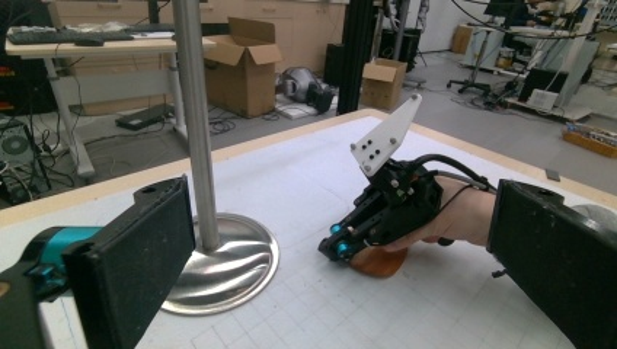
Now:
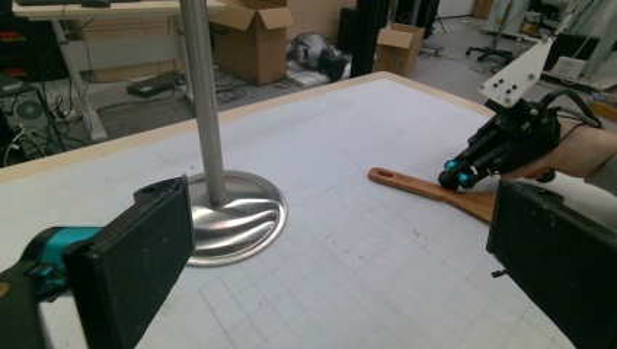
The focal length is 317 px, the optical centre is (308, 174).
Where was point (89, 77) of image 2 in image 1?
[78, 111]
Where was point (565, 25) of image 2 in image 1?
[536, 60]
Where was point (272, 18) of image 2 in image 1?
[261, 54]
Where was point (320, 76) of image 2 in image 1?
[308, 108]
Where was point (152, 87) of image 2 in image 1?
[141, 121]
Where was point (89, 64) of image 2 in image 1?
[79, 99]
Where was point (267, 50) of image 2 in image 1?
[256, 84]
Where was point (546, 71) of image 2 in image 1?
[521, 103]
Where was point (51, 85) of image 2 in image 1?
[39, 118]
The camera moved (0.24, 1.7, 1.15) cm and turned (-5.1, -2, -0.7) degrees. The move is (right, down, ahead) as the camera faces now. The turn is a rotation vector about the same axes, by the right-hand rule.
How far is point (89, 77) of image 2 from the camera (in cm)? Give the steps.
Same point in image 1: (78, 111)
Lens distortion: small
With the camera's turn undone = (78, 111) rotated by (5.1, 2, 0.7) degrees = (91, 80)
Shift in y = 80 - 77 = 3 px, too small to triangulate
Depth ≈ 205.8 cm
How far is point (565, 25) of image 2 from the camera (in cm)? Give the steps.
Same point in image 1: (536, 60)
Lens distortion: small
With the camera's turn undone = (536, 60) rotated by (5.1, 2, 0.7) degrees = (564, 26)
Shift in x = 564 - 565 = -1 px, too small to triangulate
Depth ≈ 290.2 cm
